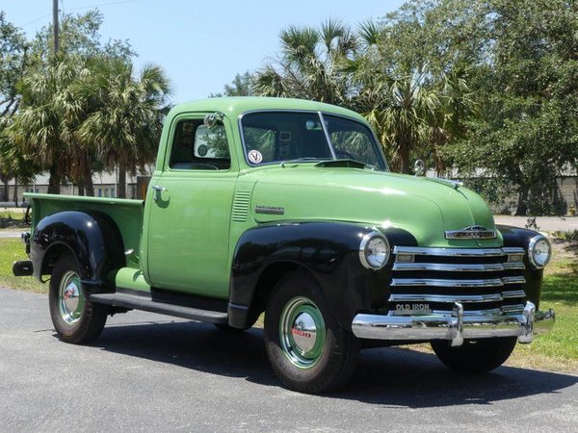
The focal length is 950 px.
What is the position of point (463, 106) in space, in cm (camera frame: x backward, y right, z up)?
(-2095, 385, 243)

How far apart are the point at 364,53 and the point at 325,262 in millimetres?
15569

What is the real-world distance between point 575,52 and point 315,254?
986cm

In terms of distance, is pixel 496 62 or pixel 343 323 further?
pixel 496 62

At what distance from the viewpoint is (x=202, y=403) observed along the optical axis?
646 centimetres

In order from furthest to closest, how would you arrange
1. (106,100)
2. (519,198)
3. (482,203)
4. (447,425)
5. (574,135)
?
1. (106,100)
2. (519,198)
3. (574,135)
4. (482,203)
5. (447,425)

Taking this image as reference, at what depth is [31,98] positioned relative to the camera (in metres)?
32.8

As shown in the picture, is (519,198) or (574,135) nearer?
(574,135)

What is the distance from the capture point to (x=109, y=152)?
27.2 metres

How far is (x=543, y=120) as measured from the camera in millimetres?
14414

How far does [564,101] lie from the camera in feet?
47.9

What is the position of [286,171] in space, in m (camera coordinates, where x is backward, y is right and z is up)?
(-7.52, -0.02, 0.35)

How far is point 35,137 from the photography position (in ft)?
99.6

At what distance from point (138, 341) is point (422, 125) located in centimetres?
1245

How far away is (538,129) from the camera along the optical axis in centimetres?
1444

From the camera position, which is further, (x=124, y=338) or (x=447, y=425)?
(x=124, y=338)

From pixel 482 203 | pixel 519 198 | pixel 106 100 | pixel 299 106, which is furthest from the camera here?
pixel 106 100

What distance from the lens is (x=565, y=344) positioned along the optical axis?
30.1 feet

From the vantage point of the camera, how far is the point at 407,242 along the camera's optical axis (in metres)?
6.43

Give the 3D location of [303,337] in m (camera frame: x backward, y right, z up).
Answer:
(-6.83, 0.11, -0.87)

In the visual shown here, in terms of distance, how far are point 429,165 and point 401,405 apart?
23.6m

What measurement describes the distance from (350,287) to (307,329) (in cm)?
62

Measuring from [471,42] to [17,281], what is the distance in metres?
8.57
